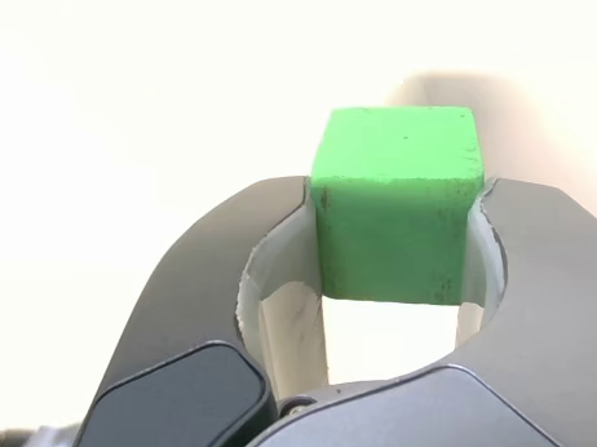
I'd like to know which is nearer the camera: the surface at (439, 330) or the surface at (45, 279).
(1) the surface at (45, 279)
(2) the surface at (439, 330)
Answer:
(2)
Distance between the surface at (45, 279) and the surface at (17, 277) please
Answer:
0.021 metres
In terms of distance to the camera, which is greater: the surface at (17, 277) or the surface at (591, 358)?
(1) the surface at (591, 358)
(2) the surface at (17, 277)
Answer:
(2)
